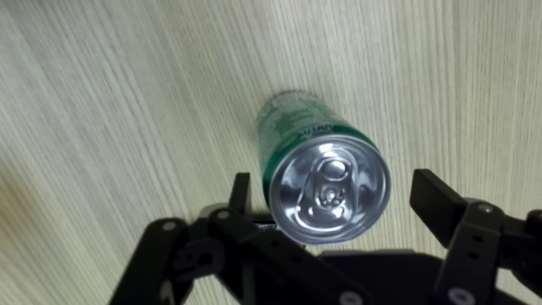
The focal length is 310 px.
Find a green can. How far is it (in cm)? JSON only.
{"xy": [322, 163], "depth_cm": 13.2}
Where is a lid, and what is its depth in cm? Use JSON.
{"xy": [330, 185], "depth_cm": 13.5}
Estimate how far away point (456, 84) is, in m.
0.233
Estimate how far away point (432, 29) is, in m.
0.216
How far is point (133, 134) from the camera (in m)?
0.221
